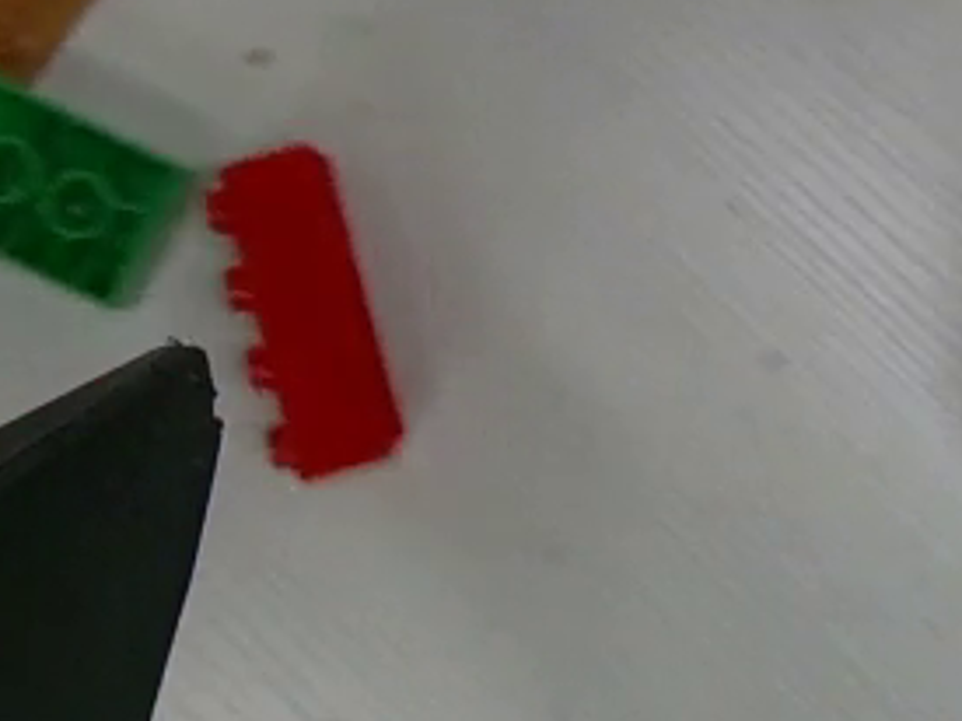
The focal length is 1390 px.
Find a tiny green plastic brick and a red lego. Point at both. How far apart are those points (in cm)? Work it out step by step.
Tiny green plastic brick: pixel (12, 173), depth ≈ 27.0 cm
Red lego: pixel (278, 201), depth ≈ 26.5 cm
Gap in the image plane ≈ 5.4 cm
Depth gap = 27.0 - 26.5 = 0.5 cm
Straight-line distance = √(gap in the image plane² + depth gap²) = √(5.4² + 0.5²) = 5.4 cm
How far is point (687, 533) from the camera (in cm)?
30.1
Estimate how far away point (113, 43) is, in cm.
29.3
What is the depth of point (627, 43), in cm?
30.6
